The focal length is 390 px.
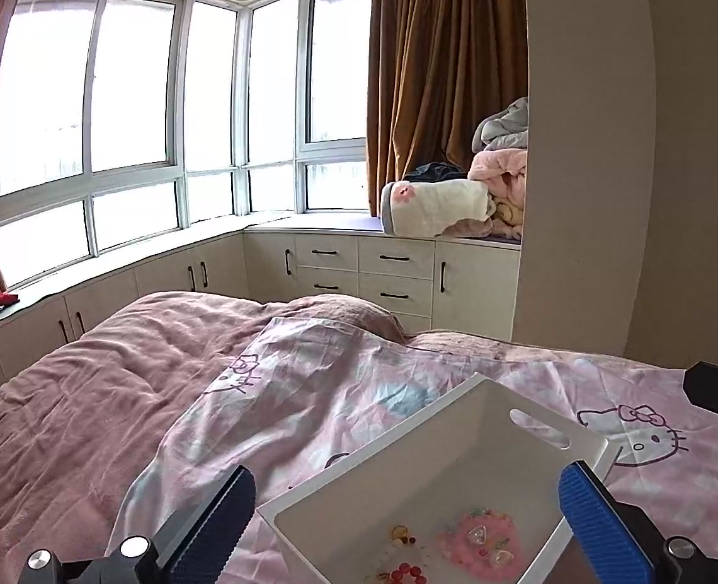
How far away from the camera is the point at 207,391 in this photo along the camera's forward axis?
0.484 meters

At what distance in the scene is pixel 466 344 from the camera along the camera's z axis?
691 mm

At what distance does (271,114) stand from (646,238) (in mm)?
2447

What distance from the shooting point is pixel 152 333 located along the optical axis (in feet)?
2.659

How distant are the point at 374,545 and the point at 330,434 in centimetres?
16.2

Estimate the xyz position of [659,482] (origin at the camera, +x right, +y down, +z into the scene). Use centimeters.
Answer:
(35.8, 21.4, 31.7)

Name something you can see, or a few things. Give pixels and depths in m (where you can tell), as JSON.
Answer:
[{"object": "pink Hello Kitty duvet", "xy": [684, 493], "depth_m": 0.288}, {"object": "white plastic bin", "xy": [533, 430]}]

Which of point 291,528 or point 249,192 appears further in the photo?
point 249,192

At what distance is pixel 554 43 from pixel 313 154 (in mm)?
1759

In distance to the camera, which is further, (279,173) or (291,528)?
(279,173)

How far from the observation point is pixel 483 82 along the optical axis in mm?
1716

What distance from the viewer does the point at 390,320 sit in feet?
2.545

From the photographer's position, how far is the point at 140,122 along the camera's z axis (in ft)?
6.390

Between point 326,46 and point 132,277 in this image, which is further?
point 326,46

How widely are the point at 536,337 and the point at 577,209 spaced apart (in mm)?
431

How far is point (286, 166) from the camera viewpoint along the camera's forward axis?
2565 millimetres

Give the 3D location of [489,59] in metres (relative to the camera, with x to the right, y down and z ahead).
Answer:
(0.619, -1.251, 1.688)

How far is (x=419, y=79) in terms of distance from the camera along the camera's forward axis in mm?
1789
